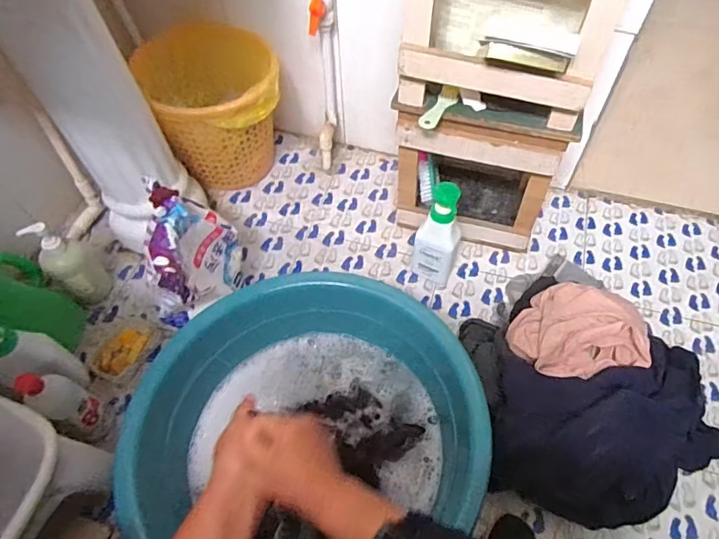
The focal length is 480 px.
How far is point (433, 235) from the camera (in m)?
0.90
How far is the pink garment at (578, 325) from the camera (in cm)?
82.8
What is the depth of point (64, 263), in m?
0.84
